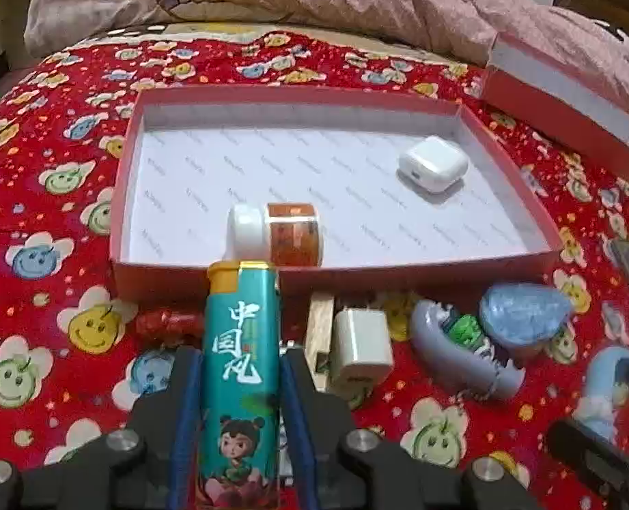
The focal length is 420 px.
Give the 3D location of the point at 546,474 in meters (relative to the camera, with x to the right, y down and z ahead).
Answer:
(0.132, 0.115, 0.180)

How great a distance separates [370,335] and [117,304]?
0.414 feet

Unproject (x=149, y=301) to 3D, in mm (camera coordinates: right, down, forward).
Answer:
(-82, 24, 198)

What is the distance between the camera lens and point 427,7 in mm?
688

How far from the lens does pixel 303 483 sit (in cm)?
7.7

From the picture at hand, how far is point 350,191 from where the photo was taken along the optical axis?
0.937 ft

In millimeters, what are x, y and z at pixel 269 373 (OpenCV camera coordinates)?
(-12, 34, 117)

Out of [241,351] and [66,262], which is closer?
[241,351]

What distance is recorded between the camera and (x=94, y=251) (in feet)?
0.690

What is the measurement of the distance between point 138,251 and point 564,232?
324mm

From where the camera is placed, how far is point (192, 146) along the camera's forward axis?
11.38 inches

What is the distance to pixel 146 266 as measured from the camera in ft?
0.578

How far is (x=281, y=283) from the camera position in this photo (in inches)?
7.94

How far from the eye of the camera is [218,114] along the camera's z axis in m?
0.307

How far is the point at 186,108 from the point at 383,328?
0.728 ft

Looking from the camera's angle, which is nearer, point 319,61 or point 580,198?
point 580,198

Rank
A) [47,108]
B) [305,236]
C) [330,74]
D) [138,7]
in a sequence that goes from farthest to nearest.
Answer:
[138,7] → [330,74] → [47,108] → [305,236]

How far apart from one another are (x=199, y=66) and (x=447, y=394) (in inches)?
16.30

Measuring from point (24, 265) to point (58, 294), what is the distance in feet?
0.103

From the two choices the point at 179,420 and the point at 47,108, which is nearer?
the point at 179,420

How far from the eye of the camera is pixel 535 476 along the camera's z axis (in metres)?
0.178

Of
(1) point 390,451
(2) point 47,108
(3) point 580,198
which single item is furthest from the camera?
(3) point 580,198

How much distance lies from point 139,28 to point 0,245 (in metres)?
0.583
